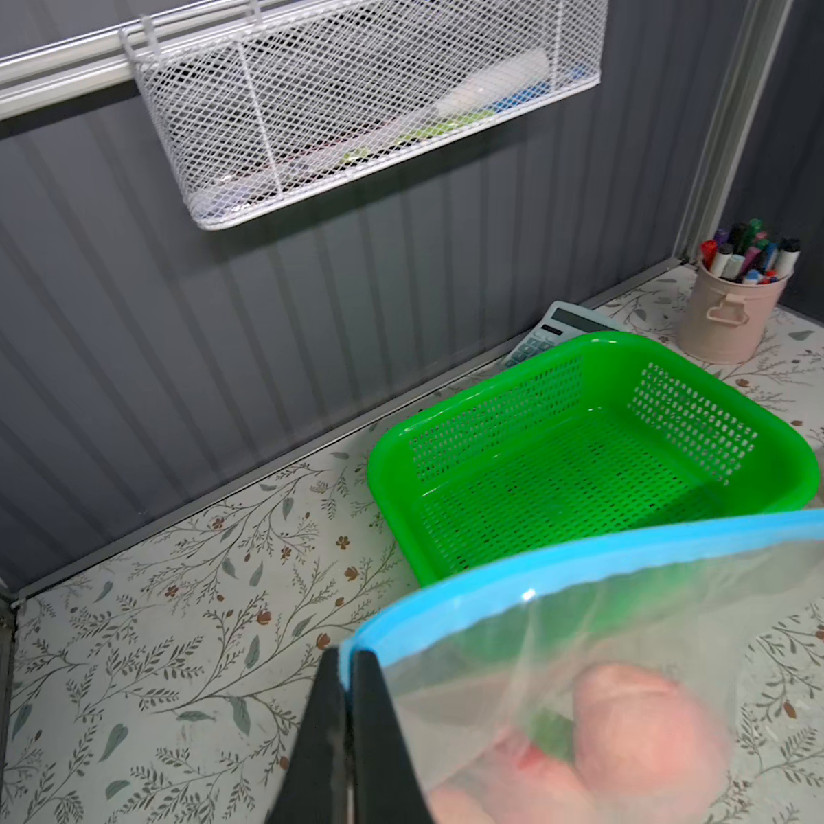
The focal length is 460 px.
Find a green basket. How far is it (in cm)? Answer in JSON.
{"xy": [604, 439], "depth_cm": 57.3}
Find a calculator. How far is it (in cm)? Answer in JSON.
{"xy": [568, 321], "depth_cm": 68.9}
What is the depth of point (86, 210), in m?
0.412
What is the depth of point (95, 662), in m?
0.514
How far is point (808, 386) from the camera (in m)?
0.576
